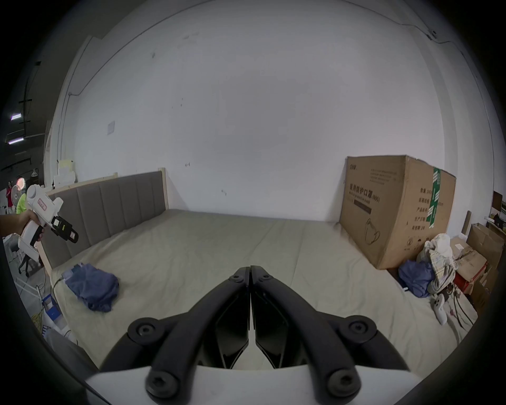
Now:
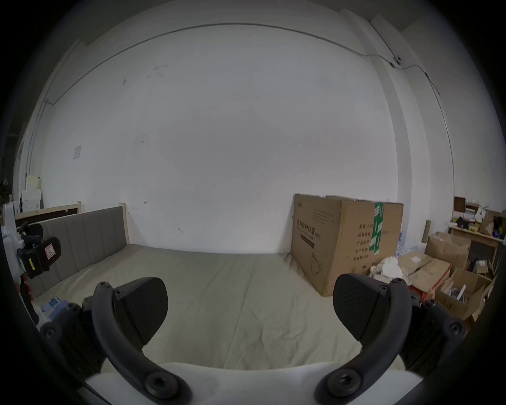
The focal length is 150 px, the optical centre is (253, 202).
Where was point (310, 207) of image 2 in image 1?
[367, 168]
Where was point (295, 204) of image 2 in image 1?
[348, 167]
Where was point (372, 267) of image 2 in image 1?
[426, 242]
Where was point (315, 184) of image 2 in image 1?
[367, 148]
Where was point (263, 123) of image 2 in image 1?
[310, 82]
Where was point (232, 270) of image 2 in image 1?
[280, 233]
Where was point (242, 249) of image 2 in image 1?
[289, 214]
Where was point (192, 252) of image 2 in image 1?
[235, 216]
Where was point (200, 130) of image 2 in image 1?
[243, 89]
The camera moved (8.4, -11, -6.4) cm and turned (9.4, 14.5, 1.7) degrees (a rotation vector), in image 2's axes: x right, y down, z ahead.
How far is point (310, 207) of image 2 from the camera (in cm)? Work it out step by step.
Match in image 1: (367, 168)
Lens distortion: too large to triangulate
Depth: about 88.1 cm
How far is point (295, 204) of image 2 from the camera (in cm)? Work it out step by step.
Match in image 1: (348, 167)
Lens distortion: too large to triangulate
Depth: about 115.0 cm
